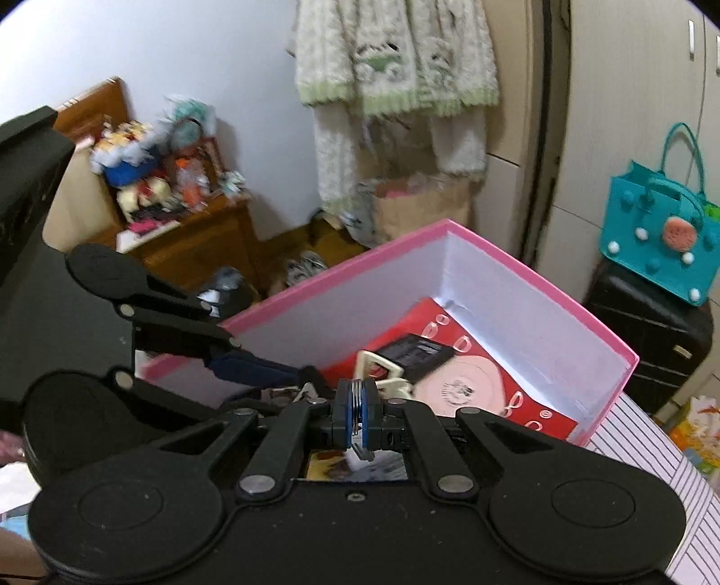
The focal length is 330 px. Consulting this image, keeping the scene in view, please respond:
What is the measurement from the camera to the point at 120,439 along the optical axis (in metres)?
0.08

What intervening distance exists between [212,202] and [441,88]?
30.64 inches

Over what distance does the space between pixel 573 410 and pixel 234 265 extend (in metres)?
1.08

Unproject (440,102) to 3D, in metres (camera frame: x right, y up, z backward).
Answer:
(0.235, 0.578, -0.772)

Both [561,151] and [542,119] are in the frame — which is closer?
[542,119]

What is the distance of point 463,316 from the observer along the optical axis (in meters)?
0.33

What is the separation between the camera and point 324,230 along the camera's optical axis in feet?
5.37

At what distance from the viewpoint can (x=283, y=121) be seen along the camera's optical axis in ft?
3.98

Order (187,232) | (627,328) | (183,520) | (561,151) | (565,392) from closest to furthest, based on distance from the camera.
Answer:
(183,520), (565,392), (627,328), (561,151), (187,232)

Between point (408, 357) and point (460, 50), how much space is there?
90.1 centimetres

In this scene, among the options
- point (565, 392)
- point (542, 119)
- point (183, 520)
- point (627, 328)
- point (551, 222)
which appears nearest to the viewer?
point (183, 520)

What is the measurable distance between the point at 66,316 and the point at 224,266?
1.04 meters

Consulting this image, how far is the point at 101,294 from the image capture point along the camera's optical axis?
11.8 centimetres

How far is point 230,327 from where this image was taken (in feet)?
0.74

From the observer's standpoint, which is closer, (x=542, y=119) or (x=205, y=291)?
(x=542, y=119)

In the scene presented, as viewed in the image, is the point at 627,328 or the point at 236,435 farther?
the point at 627,328

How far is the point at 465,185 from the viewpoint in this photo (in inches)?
40.33

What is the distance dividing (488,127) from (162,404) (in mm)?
1180

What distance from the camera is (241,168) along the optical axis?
1.26 metres

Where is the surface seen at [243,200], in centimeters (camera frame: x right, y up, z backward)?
(-34.9, 35.3, -97.5)

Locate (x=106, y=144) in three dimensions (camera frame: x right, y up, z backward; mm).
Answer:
(-803, 544, -758)

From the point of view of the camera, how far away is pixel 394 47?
62.2 centimetres

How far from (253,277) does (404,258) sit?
3.122 ft
